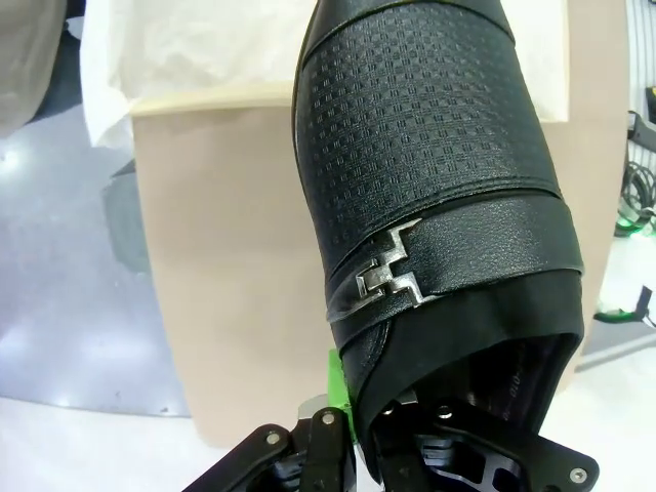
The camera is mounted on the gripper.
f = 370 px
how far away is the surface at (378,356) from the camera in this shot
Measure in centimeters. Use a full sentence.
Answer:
The camera is separated from the surface at (378,356) by 9.6 centimeters.
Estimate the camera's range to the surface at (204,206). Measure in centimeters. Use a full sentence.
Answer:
The range from the camera to the surface at (204,206) is 35.0 centimeters.
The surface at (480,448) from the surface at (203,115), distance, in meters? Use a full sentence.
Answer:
The straight-line distance between the surface at (480,448) and the surface at (203,115) is 0.340 meters.
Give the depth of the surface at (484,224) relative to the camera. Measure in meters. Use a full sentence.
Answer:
The surface at (484,224) appears at a camera distance of 0.087 meters.
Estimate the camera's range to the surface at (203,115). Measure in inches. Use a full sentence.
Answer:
In this image, the depth of the surface at (203,115) is roughly 12.4 inches.
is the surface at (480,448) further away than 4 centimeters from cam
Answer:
Yes
